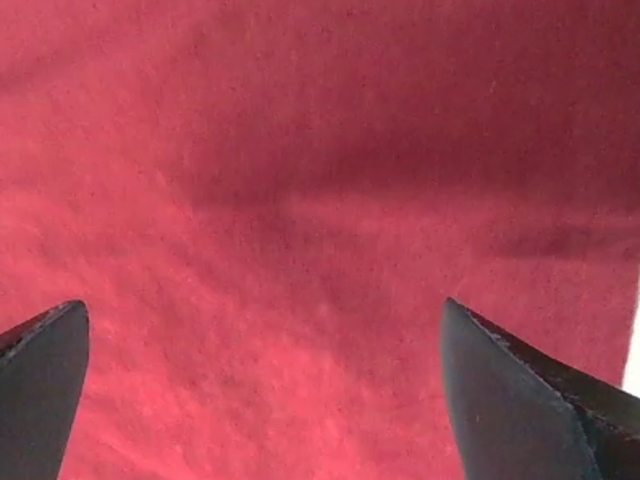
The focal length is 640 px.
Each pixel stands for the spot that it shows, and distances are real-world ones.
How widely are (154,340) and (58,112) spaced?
0.256ft

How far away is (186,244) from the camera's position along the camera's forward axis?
0.607 feet

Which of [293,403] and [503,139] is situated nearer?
[503,139]

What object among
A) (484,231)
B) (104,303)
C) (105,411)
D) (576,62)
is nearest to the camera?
(576,62)

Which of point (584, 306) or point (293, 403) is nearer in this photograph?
point (584, 306)

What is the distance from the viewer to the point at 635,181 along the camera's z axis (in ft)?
0.515

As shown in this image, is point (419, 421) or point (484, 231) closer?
point (484, 231)

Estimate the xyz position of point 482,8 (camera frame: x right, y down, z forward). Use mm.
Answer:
(36, -52, 143)

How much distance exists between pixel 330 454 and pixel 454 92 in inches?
5.10

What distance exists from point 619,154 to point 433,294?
59 mm

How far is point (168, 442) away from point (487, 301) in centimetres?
12.6

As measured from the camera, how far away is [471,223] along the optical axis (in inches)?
6.65

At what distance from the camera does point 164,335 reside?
20.3cm

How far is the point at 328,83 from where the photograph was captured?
156mm

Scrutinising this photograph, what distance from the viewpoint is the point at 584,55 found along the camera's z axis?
0.145 metres

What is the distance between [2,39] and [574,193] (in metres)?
0.153

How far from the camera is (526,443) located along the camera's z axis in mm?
96

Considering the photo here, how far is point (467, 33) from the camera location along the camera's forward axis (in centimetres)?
14.6

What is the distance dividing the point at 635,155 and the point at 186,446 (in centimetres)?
17.2

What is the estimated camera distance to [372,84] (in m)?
0.155

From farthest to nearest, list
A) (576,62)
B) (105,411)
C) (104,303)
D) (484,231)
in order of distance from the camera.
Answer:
(105,411) → (104,303) → (484,231) → (576,62)

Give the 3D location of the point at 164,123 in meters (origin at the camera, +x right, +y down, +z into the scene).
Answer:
(-0.042, -0.031, 0.168)

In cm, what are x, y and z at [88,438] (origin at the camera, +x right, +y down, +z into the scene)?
(-8.7, 7.5, 23.4)
